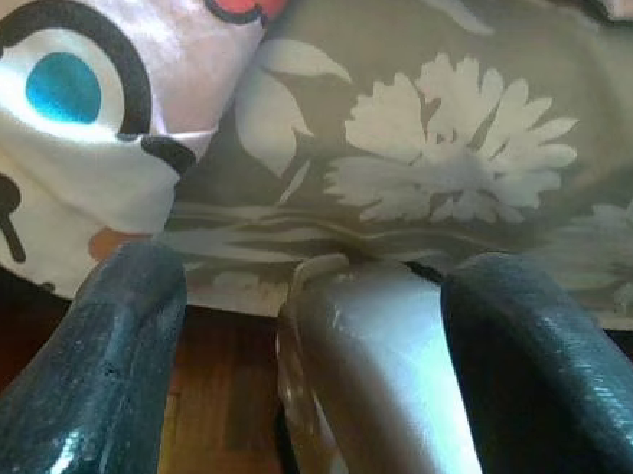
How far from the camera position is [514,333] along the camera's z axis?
0.255 feet

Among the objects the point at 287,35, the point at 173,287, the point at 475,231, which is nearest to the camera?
the point at 173,287

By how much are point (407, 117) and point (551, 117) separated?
0.203ft

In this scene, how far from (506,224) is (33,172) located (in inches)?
8.72

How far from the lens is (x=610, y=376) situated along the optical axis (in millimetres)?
65

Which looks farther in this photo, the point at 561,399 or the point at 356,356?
the point at 356,356

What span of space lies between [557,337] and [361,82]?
7.58 inches

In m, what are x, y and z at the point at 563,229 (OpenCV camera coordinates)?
(0.125, -0.003, 0.307)

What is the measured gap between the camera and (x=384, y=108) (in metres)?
0.252

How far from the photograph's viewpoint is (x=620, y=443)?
5.9cm

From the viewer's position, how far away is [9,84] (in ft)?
0.651

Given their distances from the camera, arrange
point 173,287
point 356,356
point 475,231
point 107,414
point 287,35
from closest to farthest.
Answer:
point 107,414 < point 173,287 < point 356,356 < point 287,35 < point 475,231

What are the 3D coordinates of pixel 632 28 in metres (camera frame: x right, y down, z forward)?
(0.128, -0.085, 0.248)

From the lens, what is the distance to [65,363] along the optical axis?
0.061 meters

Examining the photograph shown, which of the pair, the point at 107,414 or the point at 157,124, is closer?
the point at 107,414

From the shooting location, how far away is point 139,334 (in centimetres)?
6.8

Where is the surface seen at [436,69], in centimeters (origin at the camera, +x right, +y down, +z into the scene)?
(4.9, -7.0, 24.9)

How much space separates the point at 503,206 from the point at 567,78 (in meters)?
0.064

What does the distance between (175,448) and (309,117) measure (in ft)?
1.530

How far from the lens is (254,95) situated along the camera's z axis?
244mm

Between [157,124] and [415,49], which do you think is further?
[415,49]

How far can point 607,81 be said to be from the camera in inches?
9.98
